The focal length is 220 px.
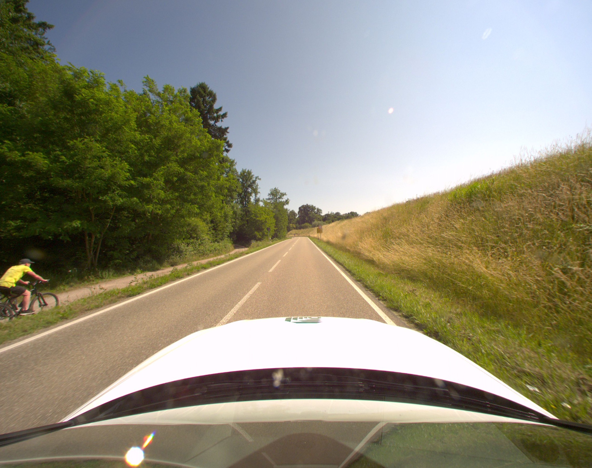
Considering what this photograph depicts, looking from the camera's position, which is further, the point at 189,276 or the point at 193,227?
the point at 193,227

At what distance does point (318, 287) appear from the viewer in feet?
20.4

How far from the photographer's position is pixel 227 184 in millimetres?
17723

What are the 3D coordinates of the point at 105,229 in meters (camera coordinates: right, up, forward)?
(-10.97, 0.20, 12.46)

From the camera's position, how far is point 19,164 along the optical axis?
860cm

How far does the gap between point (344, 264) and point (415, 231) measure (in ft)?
13.4

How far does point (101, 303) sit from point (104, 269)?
9725 mm

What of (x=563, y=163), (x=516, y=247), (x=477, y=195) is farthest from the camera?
(x=477, y=195)

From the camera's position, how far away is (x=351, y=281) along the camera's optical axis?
6.98 meters

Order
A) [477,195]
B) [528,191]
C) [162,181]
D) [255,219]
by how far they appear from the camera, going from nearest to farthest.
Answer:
[528,191], [477,195], [162,181], [255,219]

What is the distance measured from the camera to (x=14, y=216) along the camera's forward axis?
10.6 metres

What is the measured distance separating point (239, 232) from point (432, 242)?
203 ft

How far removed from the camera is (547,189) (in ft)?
21.4

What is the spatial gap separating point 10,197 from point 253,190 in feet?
195

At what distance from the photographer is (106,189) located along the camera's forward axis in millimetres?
10408

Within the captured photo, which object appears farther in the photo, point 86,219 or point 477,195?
point 86,219

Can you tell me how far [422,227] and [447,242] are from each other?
5.32 metres

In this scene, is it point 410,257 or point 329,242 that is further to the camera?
point 329,242

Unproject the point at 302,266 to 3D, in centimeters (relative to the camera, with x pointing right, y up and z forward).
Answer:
(11, -156, 1049)

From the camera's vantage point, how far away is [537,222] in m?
6.22

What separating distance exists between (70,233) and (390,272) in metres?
14.7

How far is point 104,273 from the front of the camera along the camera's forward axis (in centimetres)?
1200

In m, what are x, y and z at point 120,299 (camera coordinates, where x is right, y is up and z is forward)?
(-4.38, -1.60, 5.39)
